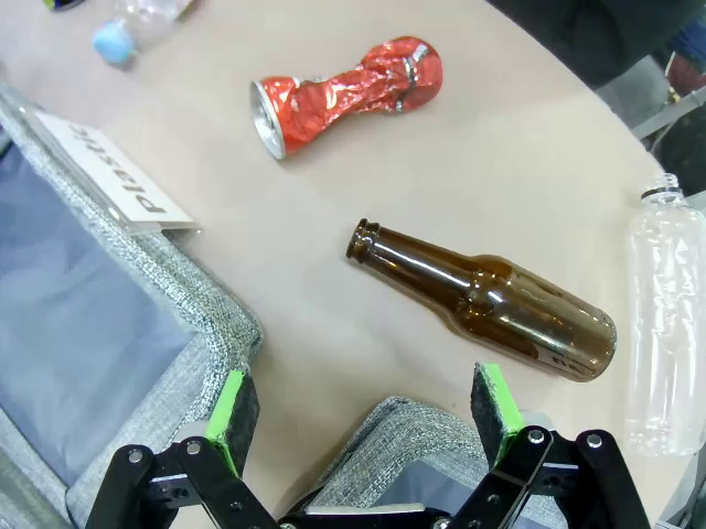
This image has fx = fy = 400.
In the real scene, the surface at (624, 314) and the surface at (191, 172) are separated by 0.37m, point to point.
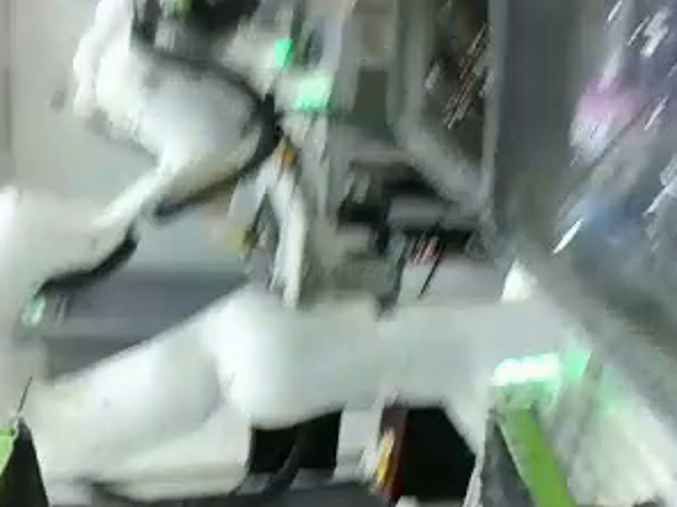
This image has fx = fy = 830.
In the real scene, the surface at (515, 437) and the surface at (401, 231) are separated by 2.17m, point to point.
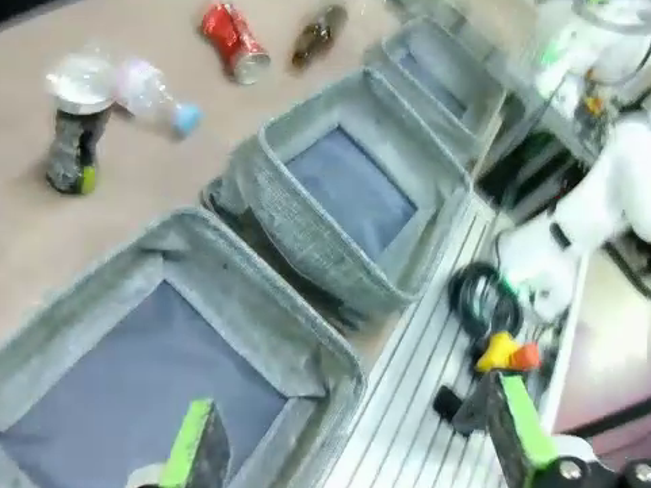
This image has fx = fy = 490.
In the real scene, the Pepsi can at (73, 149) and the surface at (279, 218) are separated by 0.19m, point to point.
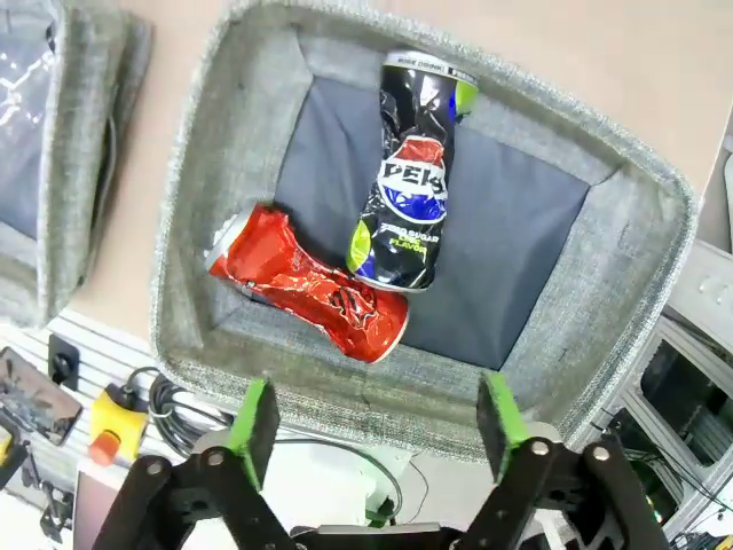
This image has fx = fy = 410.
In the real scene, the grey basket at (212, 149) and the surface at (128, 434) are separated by 0.42m, point to point.
